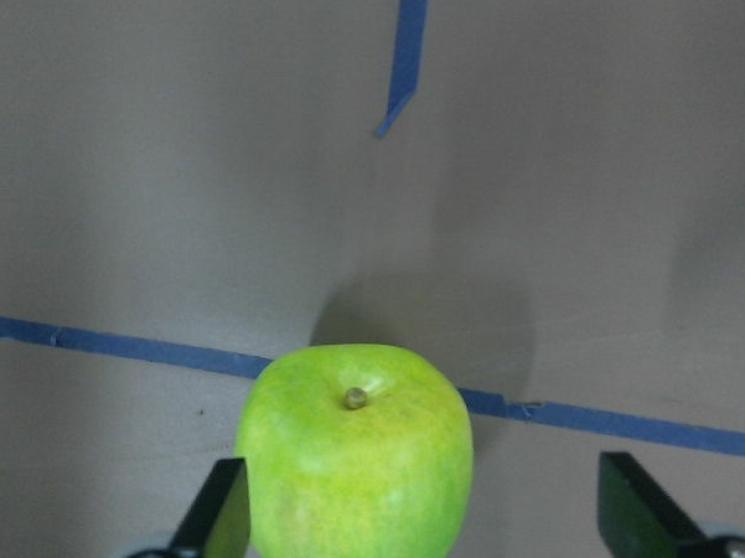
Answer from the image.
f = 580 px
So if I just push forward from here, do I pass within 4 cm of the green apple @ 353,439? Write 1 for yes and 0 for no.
1
